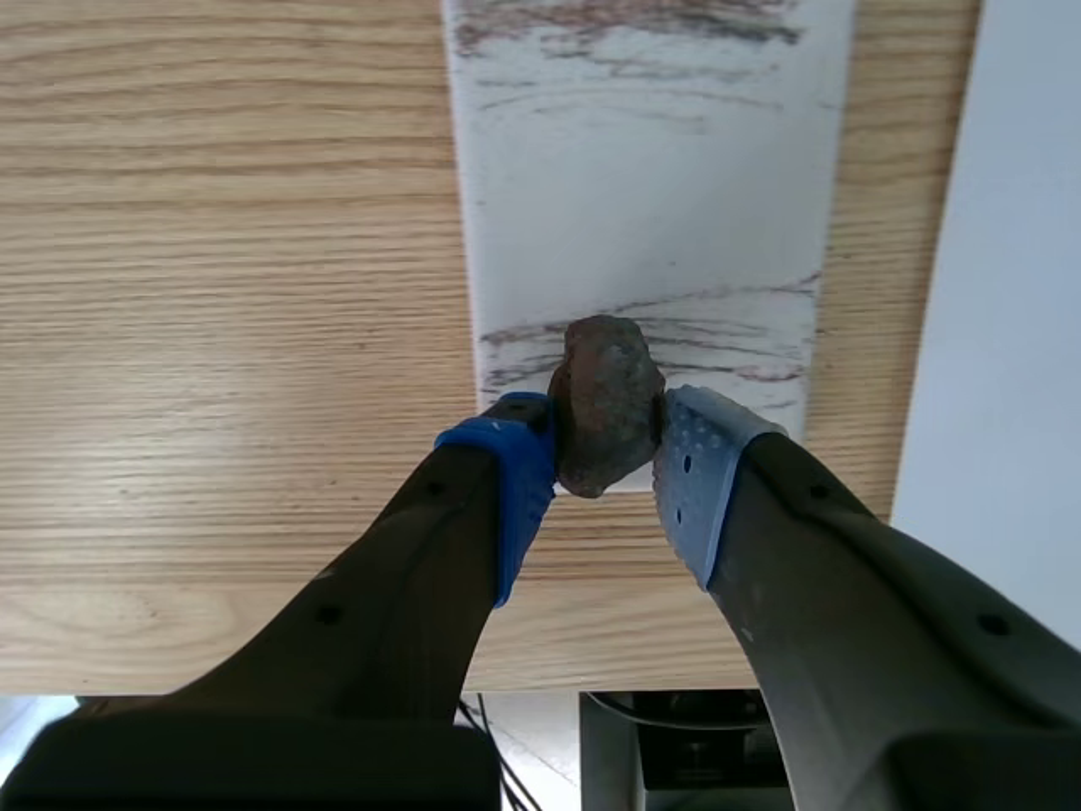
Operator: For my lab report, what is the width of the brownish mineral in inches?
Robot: 0.8 in wide.
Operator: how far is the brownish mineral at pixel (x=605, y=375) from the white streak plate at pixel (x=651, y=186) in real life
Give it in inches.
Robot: Around 1.4 in.
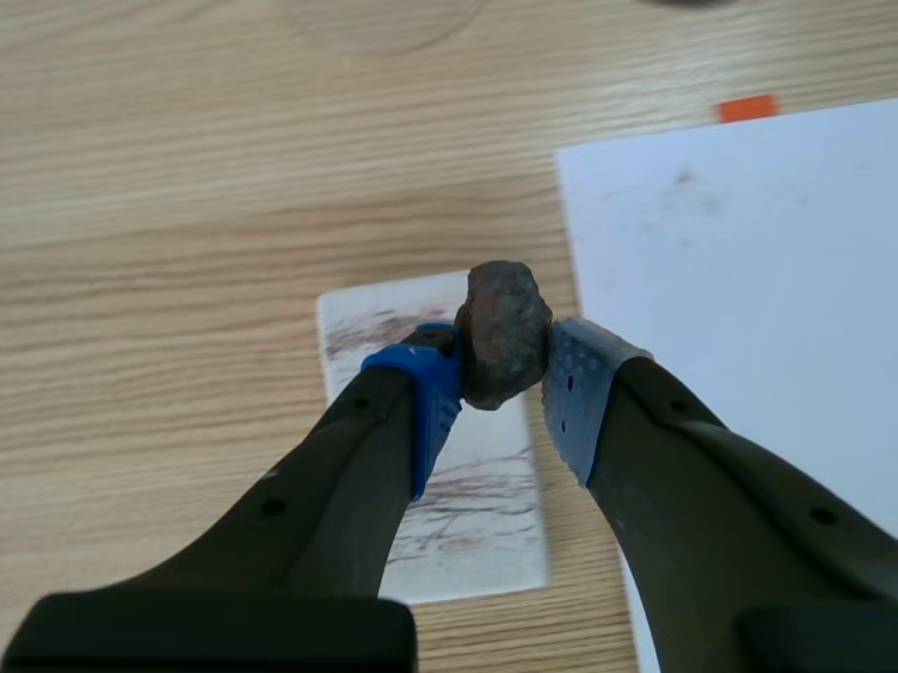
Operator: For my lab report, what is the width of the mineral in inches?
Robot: 0.8 in wide.
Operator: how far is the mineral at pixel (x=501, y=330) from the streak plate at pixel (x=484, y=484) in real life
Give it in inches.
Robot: Around 2.4 in.
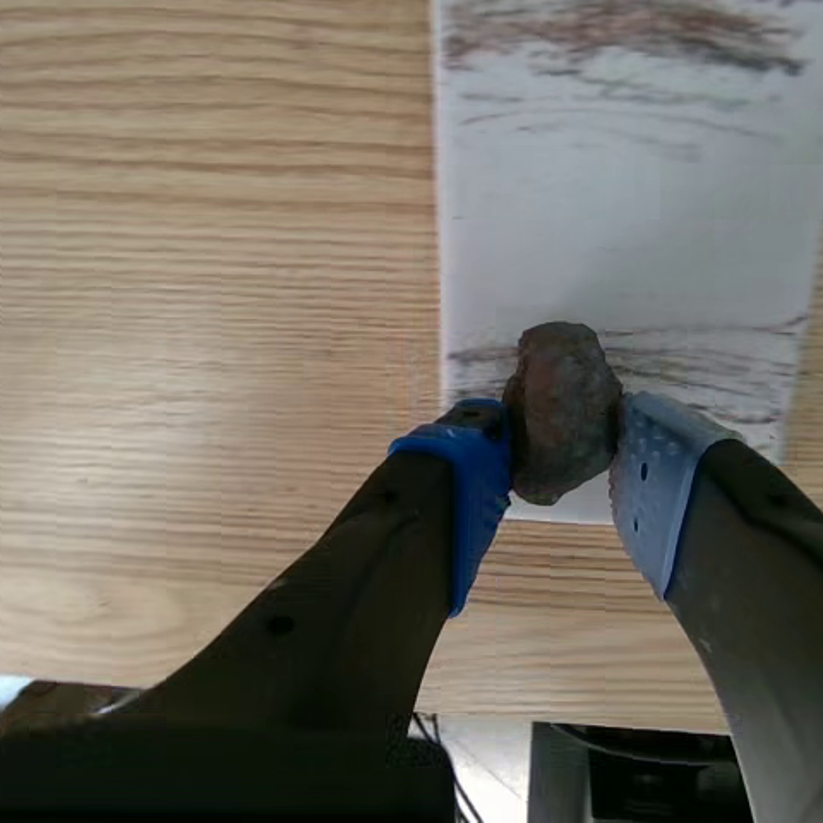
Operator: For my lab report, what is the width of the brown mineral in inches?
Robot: 0.8 in wide.
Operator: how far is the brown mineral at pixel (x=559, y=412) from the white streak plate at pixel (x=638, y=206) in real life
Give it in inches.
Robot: Around 1.5 in.
